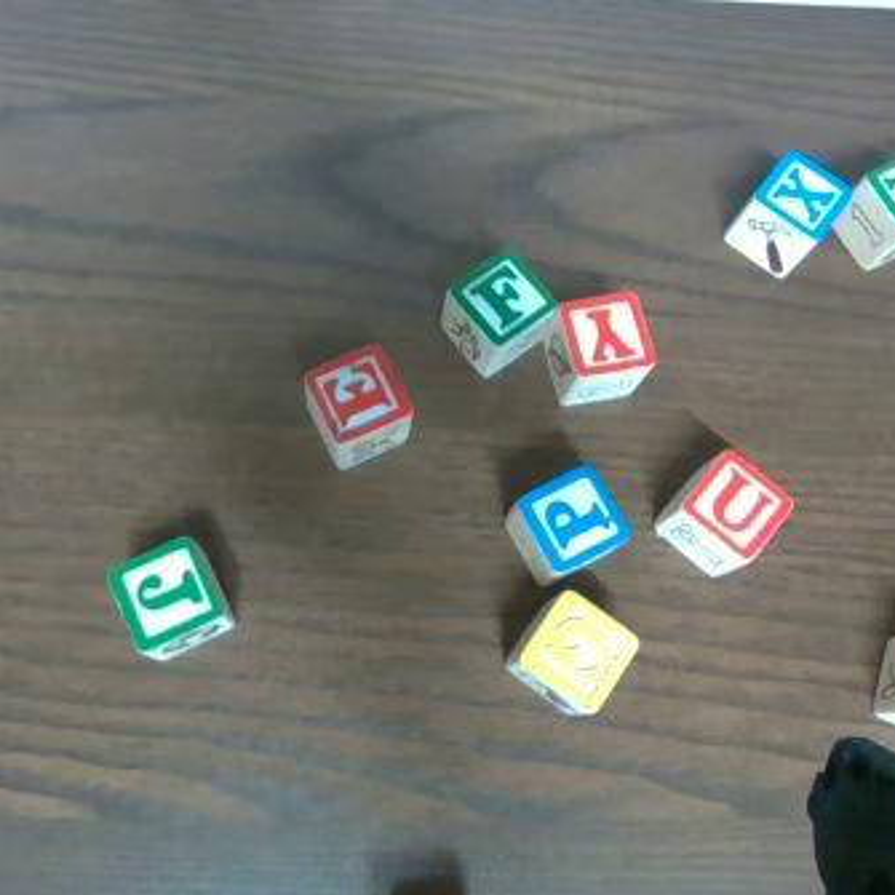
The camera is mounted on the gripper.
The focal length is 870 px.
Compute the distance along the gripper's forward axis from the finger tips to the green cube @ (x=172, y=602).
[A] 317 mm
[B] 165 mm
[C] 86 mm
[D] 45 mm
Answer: B
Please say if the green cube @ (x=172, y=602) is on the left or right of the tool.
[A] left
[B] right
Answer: A
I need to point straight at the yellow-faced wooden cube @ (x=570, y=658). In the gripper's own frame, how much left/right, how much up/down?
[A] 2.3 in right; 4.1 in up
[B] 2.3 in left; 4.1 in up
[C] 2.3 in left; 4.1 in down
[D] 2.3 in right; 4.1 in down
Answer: D
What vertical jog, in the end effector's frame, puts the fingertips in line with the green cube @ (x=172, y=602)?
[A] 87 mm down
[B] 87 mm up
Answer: A
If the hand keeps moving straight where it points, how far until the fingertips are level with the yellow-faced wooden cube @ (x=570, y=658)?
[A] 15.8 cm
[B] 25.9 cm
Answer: A
